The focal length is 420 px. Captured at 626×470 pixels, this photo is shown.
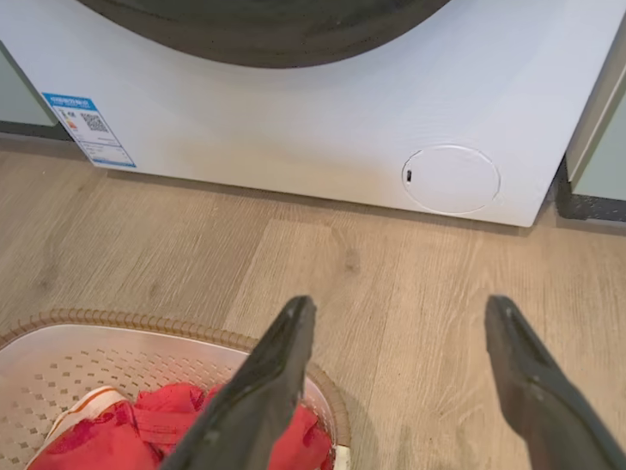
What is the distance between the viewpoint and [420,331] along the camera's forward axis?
46.6 centimetres

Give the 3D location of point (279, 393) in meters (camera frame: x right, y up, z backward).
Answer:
(-0.006, -0.031, -0.085)

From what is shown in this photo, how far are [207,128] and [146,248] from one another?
0.597 ft

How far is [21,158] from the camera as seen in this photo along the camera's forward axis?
2.414 ft

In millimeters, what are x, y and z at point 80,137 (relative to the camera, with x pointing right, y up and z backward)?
(-293, 125, -599)

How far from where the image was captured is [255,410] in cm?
7.9

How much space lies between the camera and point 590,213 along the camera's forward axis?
47.6 centimetres

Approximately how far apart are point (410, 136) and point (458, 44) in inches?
4.37

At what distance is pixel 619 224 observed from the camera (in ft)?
1.683

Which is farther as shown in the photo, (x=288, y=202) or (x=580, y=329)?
(x=288, y=202)

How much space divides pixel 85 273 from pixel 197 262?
13.8cm

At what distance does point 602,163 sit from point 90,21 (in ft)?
1.730

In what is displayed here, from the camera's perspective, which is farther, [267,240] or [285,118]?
[267,240]

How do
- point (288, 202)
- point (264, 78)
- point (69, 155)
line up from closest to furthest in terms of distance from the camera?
point (264, 78) → point (288, 202) → point (69, 155)

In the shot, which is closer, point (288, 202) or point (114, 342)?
point (114, 342)

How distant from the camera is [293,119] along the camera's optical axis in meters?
0.461

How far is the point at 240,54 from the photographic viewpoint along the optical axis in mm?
373

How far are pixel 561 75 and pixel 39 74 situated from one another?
544 mm

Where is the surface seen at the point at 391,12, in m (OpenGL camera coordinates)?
(0.056, 0.161, -0.301)

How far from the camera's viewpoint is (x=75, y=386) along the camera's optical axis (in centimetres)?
40.3

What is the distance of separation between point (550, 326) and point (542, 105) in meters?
0.249

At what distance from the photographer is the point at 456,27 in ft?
1.068

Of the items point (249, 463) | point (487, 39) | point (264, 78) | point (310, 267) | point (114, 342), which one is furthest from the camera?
point (310, 267)
